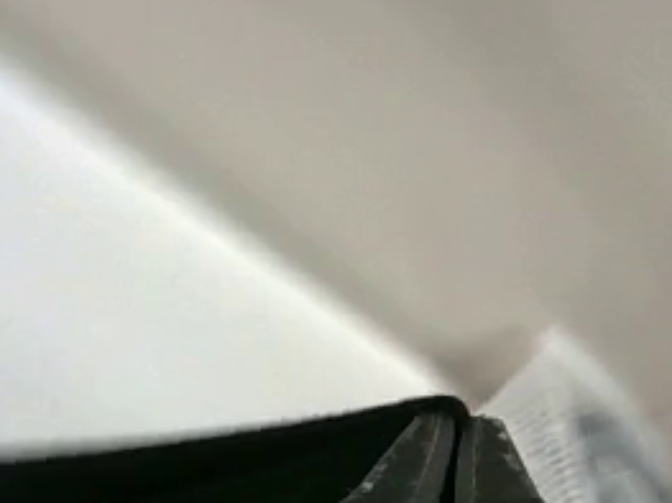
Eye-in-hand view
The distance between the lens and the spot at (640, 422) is 1062 mm.
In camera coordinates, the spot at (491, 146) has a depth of 778 mm.
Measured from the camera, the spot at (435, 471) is 114 mm away.
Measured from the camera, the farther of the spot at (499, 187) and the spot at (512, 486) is the spot at (499, 187).
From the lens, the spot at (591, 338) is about 971 mm away.
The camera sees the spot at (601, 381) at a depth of 1008 mm.
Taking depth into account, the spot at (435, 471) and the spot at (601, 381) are 939 mm apart.
